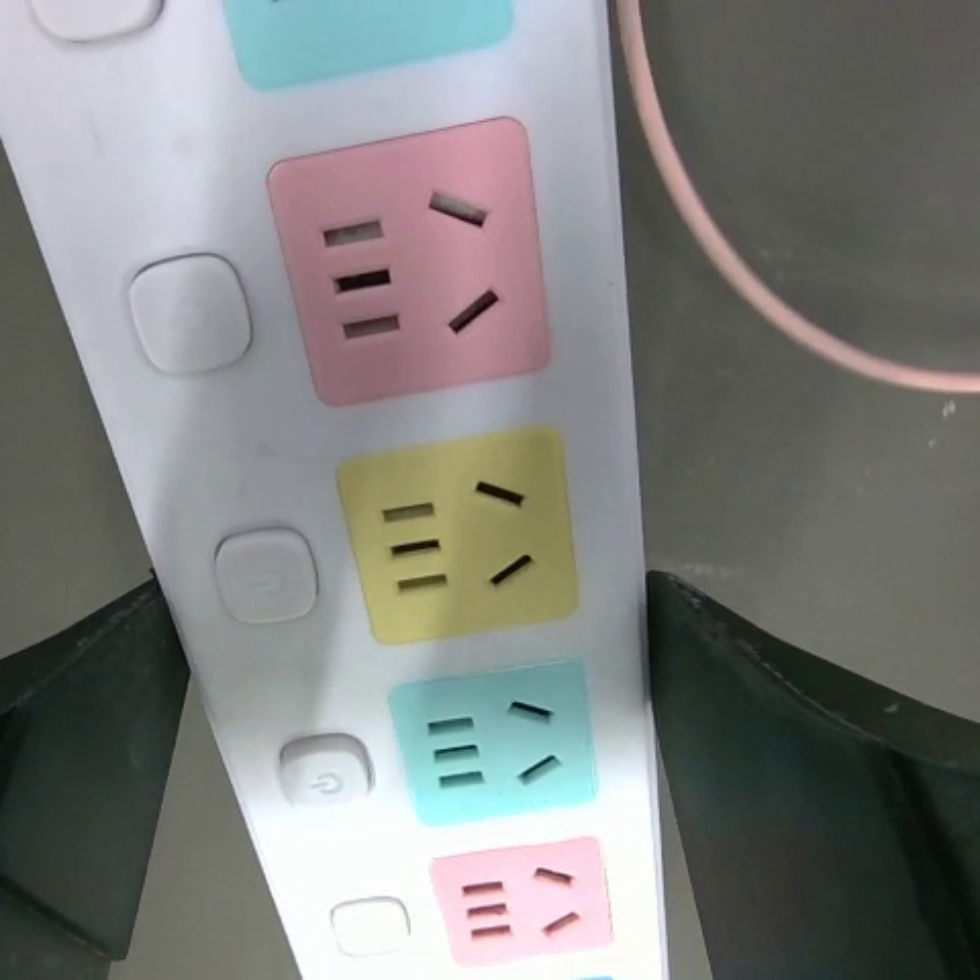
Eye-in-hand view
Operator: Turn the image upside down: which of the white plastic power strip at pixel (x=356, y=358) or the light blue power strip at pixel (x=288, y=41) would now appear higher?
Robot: The white plastic power strip
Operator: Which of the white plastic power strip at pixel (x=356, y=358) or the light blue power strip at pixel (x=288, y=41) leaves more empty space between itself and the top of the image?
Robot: The white plastic power strip
